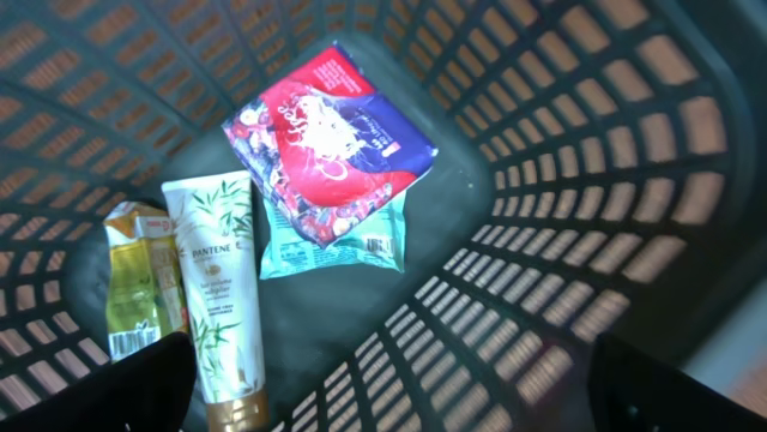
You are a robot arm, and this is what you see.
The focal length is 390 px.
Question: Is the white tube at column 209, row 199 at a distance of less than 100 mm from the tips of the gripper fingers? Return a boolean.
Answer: false

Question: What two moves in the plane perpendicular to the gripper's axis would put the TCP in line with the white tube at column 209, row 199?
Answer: left by 15.1 cm and down by 6.2 cm

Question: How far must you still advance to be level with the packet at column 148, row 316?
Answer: approx. 15.5 cm

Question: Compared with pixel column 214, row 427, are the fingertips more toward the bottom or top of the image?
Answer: top

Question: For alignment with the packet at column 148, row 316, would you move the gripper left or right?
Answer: left

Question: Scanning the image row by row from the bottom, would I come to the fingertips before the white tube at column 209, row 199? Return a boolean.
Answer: true

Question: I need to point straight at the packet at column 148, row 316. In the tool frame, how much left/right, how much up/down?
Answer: left by 17.7 cm and down by 12.2 cm

